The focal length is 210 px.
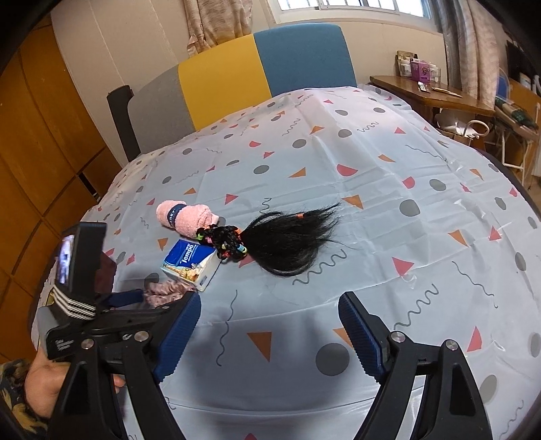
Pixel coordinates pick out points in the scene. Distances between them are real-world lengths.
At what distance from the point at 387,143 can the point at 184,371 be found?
472 millimetres

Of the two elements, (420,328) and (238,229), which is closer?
(420,328)

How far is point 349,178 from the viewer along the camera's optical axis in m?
0.295

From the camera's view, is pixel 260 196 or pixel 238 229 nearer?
pixel 238 229

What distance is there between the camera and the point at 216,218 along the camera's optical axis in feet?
0.997

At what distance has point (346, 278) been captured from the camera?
0.672 feet

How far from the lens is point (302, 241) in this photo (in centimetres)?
22.8

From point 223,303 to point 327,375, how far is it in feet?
0.446

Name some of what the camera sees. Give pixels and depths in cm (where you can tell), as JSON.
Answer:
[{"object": "wooden side table", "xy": [433, 95]}, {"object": "scrunchie", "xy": [166, 291], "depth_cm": 23.8}, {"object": "tissue pack", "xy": [191, 261], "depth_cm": 24.3}]

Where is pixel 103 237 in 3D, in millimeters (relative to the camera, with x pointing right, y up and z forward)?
(-135, 0, 130)

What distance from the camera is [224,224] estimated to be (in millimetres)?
309

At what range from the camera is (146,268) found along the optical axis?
0.290m

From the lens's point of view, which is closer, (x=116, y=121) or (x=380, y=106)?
(x=380, y=106)

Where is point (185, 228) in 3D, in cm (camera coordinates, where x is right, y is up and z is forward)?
(-12.3, 1.2, 28.7)

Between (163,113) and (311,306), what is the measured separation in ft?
3.458

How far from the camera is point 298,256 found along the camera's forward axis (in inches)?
9.01

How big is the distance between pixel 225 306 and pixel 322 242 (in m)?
0.134

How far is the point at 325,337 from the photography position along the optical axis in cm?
17.2
